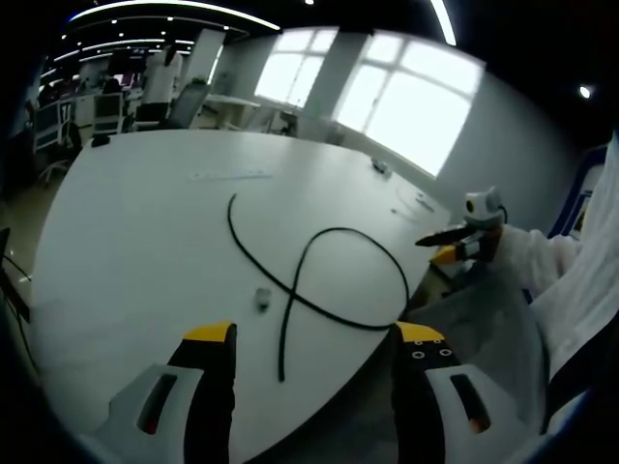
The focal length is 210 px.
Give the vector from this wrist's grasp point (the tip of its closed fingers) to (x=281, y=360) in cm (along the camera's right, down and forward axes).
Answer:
(-4.3, 10.5, 11.0)

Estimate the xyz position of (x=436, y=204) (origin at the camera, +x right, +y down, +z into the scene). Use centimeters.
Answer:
(108.3, -25.2, 154.1)

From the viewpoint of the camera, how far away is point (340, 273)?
417 millimetres

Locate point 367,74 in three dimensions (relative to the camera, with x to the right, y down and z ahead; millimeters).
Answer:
(750, -2175, 2119)

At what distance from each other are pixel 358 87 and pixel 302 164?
2298 millimetres

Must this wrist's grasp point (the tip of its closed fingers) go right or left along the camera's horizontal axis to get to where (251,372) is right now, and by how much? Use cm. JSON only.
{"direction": "left", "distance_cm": 7.8}

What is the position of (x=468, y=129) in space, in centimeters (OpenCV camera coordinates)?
(172.6, -115.3, 154.8)

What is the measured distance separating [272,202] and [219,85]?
5877 mm

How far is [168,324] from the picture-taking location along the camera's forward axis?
19.9 cm

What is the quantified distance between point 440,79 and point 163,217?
2.818 metres

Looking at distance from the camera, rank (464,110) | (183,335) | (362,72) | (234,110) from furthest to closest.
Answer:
(234,110)
(362,72)
(464,110)
(183,335)

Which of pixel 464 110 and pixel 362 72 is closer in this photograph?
pixel 464 110

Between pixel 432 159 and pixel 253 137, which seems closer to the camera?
pixel 253 137

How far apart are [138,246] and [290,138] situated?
1270 millimetres

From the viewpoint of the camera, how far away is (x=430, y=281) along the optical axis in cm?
196.2

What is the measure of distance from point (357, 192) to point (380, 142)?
6.221 ft

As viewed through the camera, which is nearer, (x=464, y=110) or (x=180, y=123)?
(x=180, y=123)

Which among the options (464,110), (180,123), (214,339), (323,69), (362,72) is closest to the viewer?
(214,339)

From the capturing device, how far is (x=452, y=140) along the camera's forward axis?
174.2 centimetres

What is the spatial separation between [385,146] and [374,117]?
1.421 feet

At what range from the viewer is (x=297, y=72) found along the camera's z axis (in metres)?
2.751

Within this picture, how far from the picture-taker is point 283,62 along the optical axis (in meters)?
2.856

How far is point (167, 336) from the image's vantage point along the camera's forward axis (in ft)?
0.610

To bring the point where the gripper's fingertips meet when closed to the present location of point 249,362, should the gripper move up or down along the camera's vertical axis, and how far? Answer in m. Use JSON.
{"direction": "down", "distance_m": 0.103}

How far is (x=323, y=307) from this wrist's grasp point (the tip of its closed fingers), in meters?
0.224

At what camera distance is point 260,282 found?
323 millimetres

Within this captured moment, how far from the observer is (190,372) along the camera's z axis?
0.054 metres
